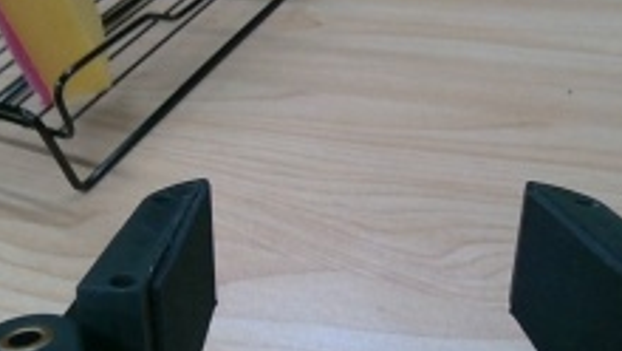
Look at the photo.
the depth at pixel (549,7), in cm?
It's roughly 31.5 centimetres from the lens.
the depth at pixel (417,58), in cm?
It's roughly 30.4 centimetres from the lens.
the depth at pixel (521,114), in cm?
It's roughly 25.8 centimetres from the lens.
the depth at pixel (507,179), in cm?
It's roughly 23.2 centimetres from the lens.
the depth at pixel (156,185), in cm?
It's roughly 27.1 centimetres from the lens.
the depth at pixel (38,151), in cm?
It's roughly 30.9 centimetres from the lens.
